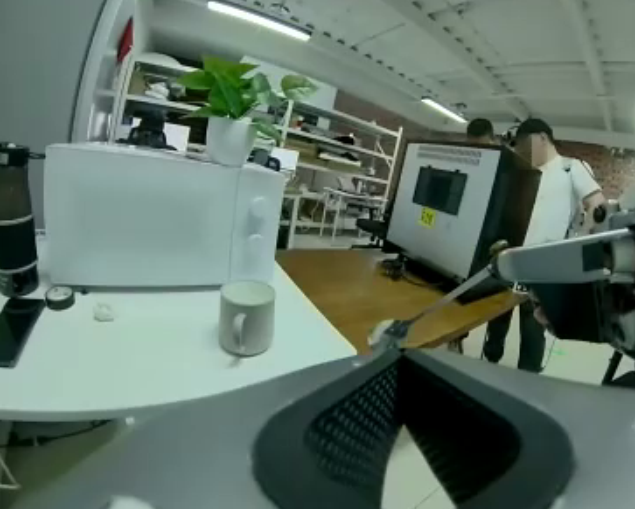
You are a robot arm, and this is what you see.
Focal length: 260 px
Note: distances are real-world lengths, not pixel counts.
Question: Judging from the image, how far is the spot at <380, 167> from the spot at <474, 301>?
Answer: Just about 13.7 feet.

Question: Judging from the image, how far is the spot at <359, 287> from the spot at <480, 55>?
Answer: Just about 11.8 feet.

Question: Judging from the image, how far is the spot at <317, 21> from the spot at <399, 62>?
Answer: Just about 4.6 feet.

Question: For my depth test, please say which of the spot at <399, 62> and the spot at <317, 21> is the farther object.
Answer: The spot at <399, 62> is the more distant one.

Question: Which sits in front relative to the camera, the spot at <380, 167> or the spot at <359, 287>?
Answer: the spot at <359, 287>

Question: Where along the depth axis is the spot at <474, 301>, counting from the camera?
Answer: Around 2.5 feet.

